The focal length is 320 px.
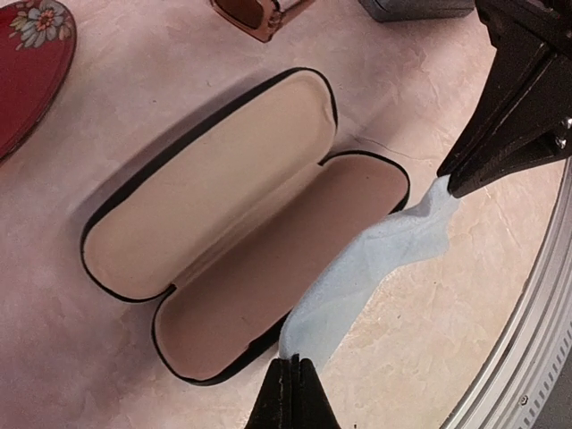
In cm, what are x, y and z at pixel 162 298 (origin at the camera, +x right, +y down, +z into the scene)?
(-6.9, 4.7, 16.2)

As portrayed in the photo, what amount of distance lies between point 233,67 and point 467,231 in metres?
0.213

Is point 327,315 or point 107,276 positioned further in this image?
point 107,276

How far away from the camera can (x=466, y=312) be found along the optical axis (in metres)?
0.208

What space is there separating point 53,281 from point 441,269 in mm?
257

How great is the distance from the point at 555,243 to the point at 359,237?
292mm

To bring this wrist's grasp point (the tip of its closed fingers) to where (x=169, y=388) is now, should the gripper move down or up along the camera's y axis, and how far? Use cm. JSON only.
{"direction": "down", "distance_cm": 4.9}

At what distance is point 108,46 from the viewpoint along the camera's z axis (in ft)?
0.594

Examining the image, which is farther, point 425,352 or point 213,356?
point 425,352

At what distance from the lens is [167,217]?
0.465 feet

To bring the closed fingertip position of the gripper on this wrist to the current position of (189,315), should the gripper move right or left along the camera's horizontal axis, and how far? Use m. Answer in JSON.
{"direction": "left", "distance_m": 0.050}

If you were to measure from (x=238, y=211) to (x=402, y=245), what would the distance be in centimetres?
8.9

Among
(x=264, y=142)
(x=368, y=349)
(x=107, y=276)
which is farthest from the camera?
(x=368, y=349)

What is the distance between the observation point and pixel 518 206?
0.243 m

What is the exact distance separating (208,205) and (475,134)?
0.425ft

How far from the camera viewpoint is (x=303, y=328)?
0.338 ft

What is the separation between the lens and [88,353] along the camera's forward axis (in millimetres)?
146

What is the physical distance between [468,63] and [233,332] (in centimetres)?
32.3

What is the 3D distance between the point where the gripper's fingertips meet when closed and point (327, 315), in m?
0.025

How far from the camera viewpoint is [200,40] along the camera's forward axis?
197 mm

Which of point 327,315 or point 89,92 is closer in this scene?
point 327,315

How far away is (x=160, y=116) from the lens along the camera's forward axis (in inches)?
7.15

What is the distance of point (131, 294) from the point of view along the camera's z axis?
0.472ft

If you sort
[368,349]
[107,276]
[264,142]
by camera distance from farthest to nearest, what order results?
[368,349] > [264,142] > [107,276]

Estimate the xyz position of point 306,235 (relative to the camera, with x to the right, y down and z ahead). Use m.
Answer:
(0.010, 0.011, 0.163)

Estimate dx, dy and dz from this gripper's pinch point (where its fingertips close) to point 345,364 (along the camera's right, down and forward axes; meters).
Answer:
(0.035, 0.042, 0.086)

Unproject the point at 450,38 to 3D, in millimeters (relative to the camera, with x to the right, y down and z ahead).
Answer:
(170, -184, 264)
